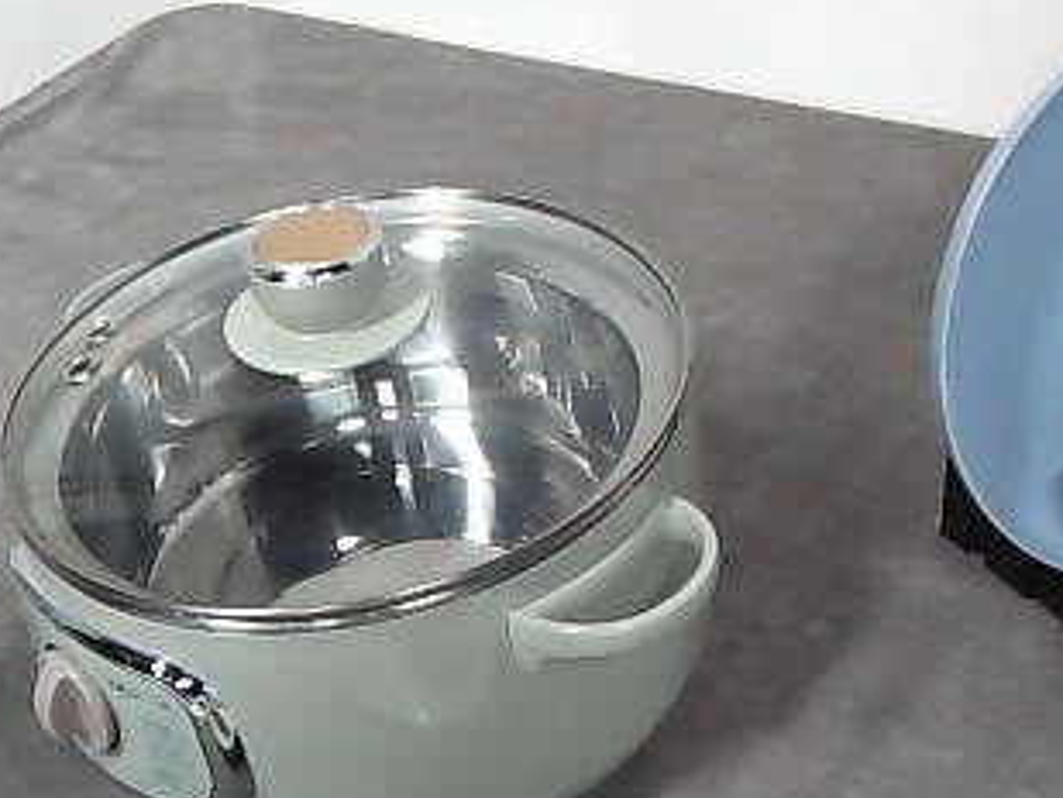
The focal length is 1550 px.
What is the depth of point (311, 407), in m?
0.624
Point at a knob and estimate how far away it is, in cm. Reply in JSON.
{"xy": [77, 713], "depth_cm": 51.3}
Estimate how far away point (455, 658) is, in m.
0.468
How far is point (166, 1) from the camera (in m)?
1.193
